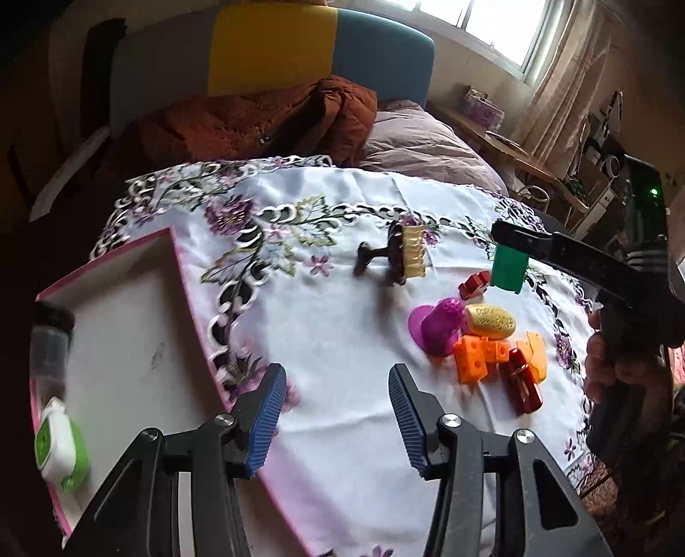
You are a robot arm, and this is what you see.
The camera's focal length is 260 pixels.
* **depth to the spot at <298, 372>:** 190 mm
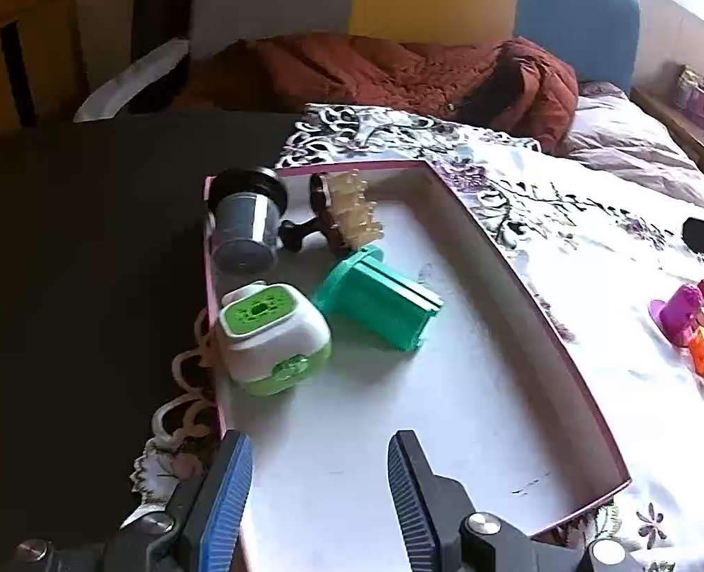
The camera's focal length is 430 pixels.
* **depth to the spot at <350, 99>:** 641 mm
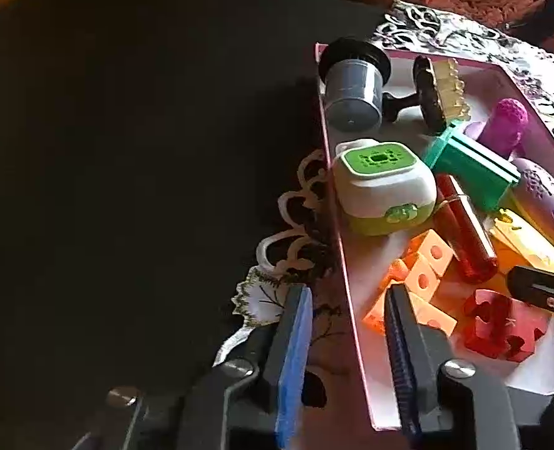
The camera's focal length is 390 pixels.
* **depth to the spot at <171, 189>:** 246 mm
